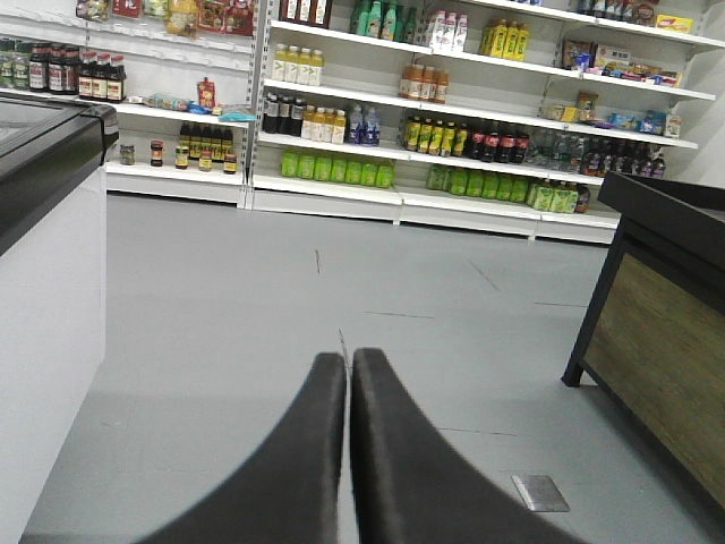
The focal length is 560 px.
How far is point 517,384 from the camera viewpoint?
6.315 ft

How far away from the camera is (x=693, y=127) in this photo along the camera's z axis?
3.696 meters

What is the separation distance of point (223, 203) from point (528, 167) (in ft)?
6.247

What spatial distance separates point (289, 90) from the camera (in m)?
3.309

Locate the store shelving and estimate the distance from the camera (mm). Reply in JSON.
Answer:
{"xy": [476, 108], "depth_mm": 3585}

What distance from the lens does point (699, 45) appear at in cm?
343.3

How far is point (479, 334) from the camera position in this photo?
222.2 cm

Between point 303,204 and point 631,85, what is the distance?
6.784 feet

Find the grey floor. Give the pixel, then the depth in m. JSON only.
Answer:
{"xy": [228, 295], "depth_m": 2.192}

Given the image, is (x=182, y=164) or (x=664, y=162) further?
(x=664, y=162)

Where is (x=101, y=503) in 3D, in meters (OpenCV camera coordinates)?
(-0.533, 0.552, 1.211)

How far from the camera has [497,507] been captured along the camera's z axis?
0.223 ft

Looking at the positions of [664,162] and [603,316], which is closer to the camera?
[603,316]

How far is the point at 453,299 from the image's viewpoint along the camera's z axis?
2.490 metres

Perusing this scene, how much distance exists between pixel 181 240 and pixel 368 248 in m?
0.935

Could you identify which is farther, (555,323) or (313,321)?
(555,323)

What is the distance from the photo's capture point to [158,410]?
1511mm

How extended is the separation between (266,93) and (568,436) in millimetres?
2427

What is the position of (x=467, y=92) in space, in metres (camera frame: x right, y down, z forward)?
(0.738, -0.974, 3.551)
